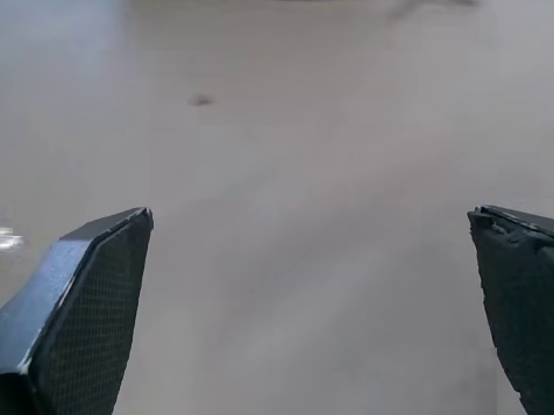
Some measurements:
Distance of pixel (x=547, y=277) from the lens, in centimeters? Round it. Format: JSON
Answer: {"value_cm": 7}
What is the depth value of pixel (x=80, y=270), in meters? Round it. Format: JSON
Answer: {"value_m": 0.07}
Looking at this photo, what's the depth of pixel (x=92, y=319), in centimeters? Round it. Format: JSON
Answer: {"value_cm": 7}
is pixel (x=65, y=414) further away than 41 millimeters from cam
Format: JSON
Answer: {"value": true}
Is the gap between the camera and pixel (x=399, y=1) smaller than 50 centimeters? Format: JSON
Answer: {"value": true}
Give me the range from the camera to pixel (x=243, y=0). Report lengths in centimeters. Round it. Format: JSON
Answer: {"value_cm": 27}
